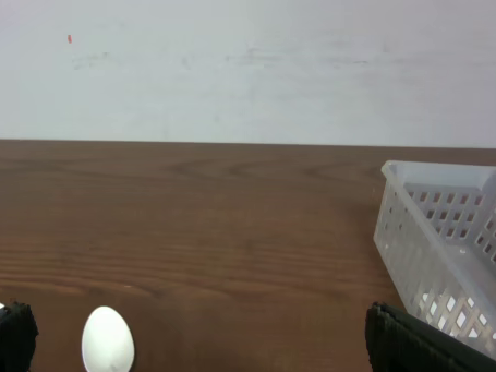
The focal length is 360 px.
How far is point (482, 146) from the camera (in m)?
0.620
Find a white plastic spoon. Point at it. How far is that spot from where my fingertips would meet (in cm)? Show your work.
Where the fingertips would meet: at (192, 322), depth ≈ 9.5 cm
White plastic spoon: at (108, 339), depth ≈ 27.0 cm
Forward = object depth - fingertip depth = 27.0 - 9.5 = 17.5 cm
Right of the fingertips ≈ -6.6 cm
Down from the fingertips ≈ 7.5 cm
Distance = √(forward² + right² + down²) = √(17.5² + (-6.6)² + 7.5²) = 20.2 cm
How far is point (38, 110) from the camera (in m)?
0.600
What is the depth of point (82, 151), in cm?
58.4
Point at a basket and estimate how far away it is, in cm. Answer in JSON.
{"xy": [459, 235], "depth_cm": 36.9}
